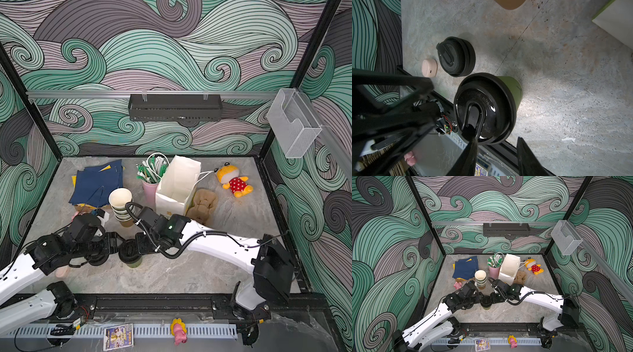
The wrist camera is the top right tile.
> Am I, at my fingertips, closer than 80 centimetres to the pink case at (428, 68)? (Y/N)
Y
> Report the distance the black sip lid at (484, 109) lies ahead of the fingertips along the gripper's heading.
Estimated 24 millimetres.
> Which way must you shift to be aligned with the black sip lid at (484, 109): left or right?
Looks like left.
